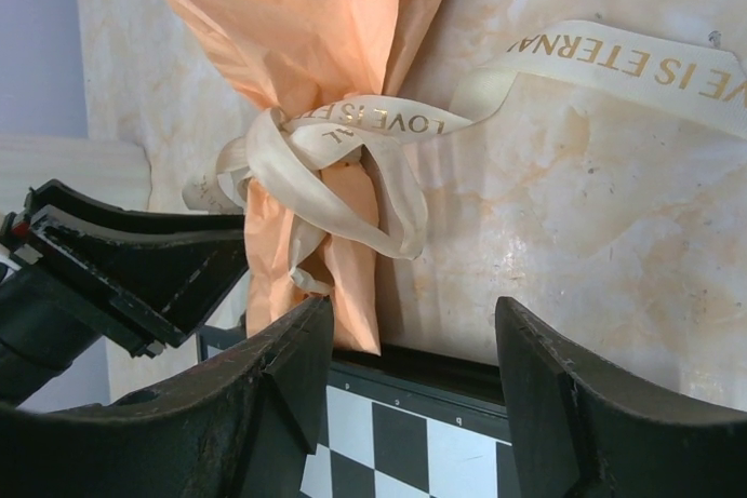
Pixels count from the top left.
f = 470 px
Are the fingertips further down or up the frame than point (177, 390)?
up
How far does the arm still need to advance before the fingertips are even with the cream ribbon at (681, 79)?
7.1 cm
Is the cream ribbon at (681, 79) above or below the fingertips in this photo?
above
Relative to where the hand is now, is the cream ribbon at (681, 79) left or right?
right
